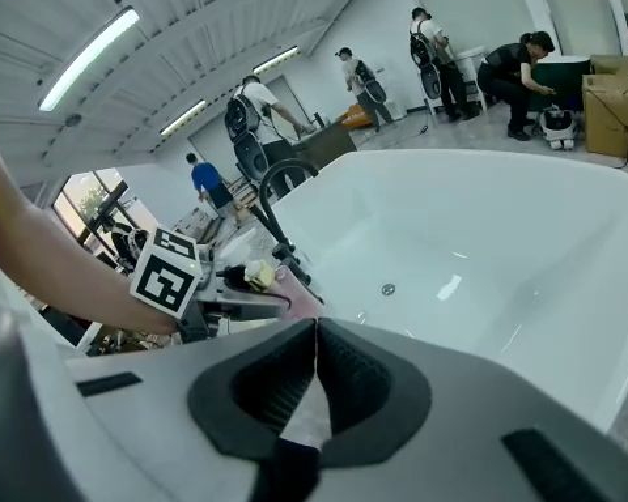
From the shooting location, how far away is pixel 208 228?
493.1 centimetres

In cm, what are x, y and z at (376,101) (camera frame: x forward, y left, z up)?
(284.1, -111.6, 267.1)

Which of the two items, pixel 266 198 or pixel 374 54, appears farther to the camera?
pixel 374 54

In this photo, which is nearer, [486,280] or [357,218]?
[486,280]

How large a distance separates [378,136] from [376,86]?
0.939 meters

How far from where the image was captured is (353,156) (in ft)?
3.768

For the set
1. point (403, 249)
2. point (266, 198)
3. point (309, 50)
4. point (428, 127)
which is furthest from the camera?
point (309, 50)

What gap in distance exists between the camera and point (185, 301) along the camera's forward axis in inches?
7.60

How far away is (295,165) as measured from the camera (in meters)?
0.559

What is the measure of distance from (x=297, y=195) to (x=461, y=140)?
1840 millimetres

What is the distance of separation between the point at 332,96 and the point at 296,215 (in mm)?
4958

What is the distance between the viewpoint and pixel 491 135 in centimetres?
130.8

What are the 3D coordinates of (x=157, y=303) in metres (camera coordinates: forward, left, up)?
(0.183, 0.168, -0.061)

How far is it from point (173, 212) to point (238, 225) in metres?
2.553

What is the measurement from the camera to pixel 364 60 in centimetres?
290.4

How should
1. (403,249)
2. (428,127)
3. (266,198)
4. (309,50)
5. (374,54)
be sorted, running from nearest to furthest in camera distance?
(266,198), (403,249), (428,127), (374,54), (309,50)

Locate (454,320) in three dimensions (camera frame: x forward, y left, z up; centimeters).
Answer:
(63.8, -52.2, -27.8)

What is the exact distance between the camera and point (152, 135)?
326.2cm

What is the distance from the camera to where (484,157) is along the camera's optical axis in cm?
45.0

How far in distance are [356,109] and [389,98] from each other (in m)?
1.045

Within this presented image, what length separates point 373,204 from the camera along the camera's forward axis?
124.8cm

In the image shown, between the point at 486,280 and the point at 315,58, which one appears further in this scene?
the point at 315,58

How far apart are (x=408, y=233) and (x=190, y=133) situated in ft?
18.332
